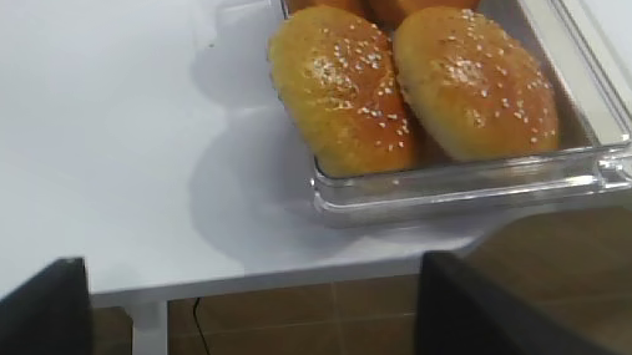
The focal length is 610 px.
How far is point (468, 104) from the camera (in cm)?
25.2
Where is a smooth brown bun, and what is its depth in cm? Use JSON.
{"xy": [475, 89], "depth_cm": 25.2}
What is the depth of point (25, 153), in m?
0.35
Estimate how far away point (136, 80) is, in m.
0.37
